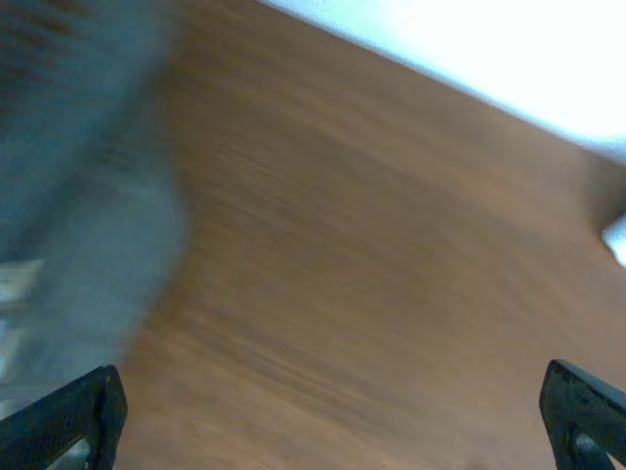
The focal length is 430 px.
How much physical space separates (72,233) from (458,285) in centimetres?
38.6

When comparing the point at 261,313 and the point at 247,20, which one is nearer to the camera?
the point at 261,313

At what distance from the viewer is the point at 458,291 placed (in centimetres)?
44.0

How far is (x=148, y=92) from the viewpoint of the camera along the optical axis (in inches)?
20.00

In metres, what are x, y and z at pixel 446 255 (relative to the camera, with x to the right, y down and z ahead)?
(0.146, 0.022, 0.454)

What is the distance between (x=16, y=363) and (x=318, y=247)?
0.938 feet

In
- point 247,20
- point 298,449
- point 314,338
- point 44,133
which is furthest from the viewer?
point 247,20

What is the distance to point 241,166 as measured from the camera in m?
0.481

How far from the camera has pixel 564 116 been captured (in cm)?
50.0

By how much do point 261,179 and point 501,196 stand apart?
0.278m

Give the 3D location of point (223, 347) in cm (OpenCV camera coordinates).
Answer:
(-8.5, 10.8, 40.9)

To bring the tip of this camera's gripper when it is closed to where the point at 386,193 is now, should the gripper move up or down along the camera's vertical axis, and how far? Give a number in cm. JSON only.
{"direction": "up", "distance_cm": 8.0}

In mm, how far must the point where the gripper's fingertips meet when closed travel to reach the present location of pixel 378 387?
333

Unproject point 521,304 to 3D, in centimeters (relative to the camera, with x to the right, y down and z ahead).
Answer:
(22.2, 7.4, 43.8)

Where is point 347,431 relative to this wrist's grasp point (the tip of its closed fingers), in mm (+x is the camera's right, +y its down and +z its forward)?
(28, 147, 293)

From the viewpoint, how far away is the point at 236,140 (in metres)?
0.493

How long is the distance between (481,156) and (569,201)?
11.6 centimetres

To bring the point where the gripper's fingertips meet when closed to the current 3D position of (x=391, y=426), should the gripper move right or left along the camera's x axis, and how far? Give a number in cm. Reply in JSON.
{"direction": "right", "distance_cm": 7.0}

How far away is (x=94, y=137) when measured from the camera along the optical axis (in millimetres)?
464

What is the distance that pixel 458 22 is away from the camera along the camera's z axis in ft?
1.521

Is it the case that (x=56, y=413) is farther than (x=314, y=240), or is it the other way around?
(x=314, y=240)

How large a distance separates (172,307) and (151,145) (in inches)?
7.17

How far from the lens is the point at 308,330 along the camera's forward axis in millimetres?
419

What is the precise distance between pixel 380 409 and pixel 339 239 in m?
0.174

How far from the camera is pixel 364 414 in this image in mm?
394

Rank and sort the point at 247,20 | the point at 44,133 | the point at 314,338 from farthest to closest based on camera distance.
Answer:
the point at 247,20 > the point at 44,133 > the point at 314,338

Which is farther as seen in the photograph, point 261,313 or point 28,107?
point 28,107
